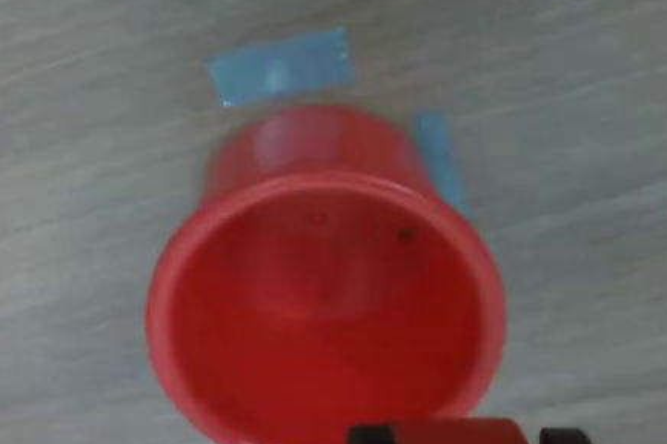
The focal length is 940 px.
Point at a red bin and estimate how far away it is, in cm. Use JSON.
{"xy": [328, 300], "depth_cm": 32.0}
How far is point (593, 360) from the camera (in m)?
0.340
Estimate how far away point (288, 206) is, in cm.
31.1
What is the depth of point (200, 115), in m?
0.305
